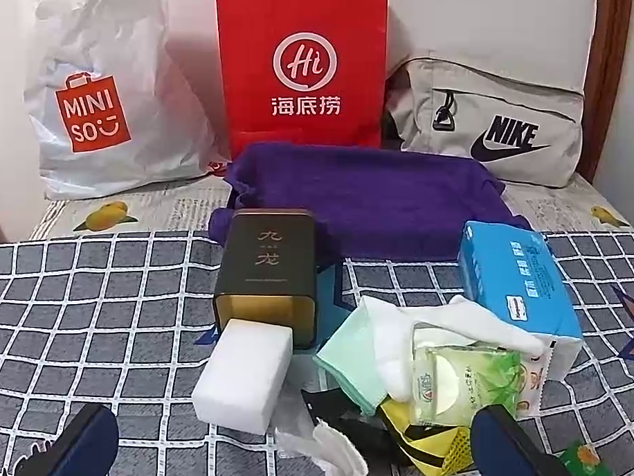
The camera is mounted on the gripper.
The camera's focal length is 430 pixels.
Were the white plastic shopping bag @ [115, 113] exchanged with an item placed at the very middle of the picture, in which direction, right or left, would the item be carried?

left

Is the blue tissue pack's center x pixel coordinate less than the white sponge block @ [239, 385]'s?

no

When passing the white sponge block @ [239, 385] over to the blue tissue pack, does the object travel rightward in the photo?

yes

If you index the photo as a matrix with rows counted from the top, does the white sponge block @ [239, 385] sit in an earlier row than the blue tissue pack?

no

